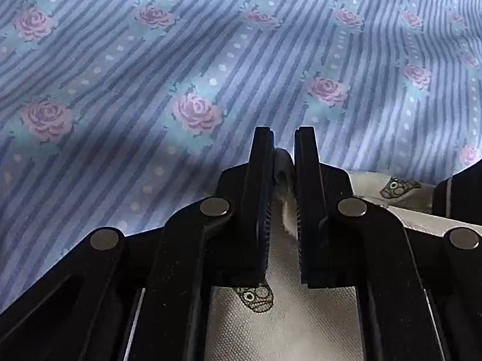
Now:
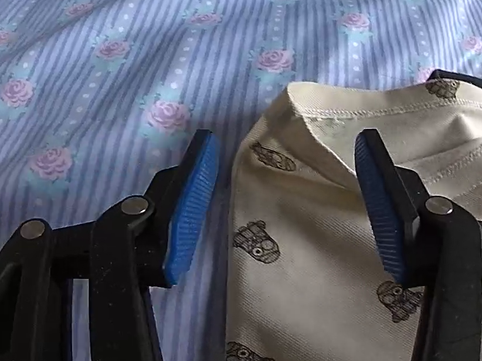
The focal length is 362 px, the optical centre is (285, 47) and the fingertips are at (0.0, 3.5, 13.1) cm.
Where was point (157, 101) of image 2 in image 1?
[189, 92]
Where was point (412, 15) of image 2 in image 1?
[470, 87]
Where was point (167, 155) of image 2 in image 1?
[184, 156]
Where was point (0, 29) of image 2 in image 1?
out of view
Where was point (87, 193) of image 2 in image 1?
[76, 170]
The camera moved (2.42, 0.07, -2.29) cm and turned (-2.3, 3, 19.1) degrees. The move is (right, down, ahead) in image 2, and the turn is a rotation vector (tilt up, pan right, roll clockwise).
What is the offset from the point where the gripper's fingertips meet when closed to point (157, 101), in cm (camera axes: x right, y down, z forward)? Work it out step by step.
In image 1: (189, 92)
Lens distortion: too large to triangulate
Depth ≈ 18.2 cm
Right of the camera ≈ -6.8 cm
Down from the camera ≈ 2.9 cm
From the fingertips = (right, down, depth) - fingertips = (-6.8, 2.9, 18.2) - (0.0, 3.5, 13.1) = (-6.8, -0.6, 5.1) cm
If I closed now, would that point be between the fingertips? no
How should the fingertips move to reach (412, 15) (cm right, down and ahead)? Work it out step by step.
In image 1: (470, 87)
Lens distortion: too large to triangulate
Depth ≈ 26.4 cm
Right of the camera ≈ 9.7 cm
Down from the camera ≈ -2.4 cm
From the fingertips = (right, down, depth) - fingertips = (9.7, -2.4, 26.4) - (0.0, 3.5, 13.1) = (9.7, -5.9, 13.3) cm
If I closed now, would that point be between the fingertips? no
